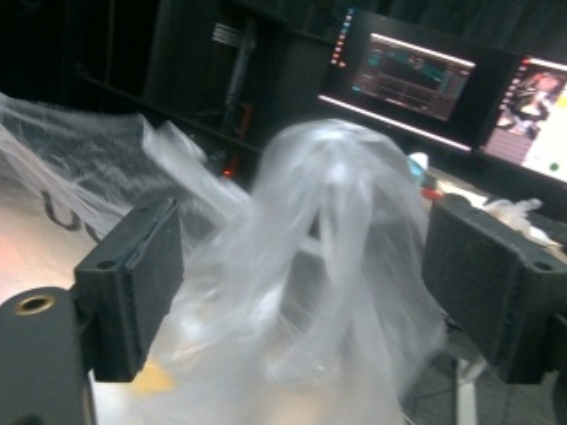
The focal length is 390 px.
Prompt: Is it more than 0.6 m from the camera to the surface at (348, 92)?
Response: Yes.

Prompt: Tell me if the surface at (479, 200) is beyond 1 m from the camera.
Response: Yes.

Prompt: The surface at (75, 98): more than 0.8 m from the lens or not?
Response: Yes.

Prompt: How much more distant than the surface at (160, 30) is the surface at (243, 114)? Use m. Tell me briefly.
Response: Looks like 0.69 m.

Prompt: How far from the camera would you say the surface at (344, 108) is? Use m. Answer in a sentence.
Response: The depth is 1.51 m.

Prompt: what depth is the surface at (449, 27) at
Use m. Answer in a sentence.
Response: I'd estimate 1.66 m.

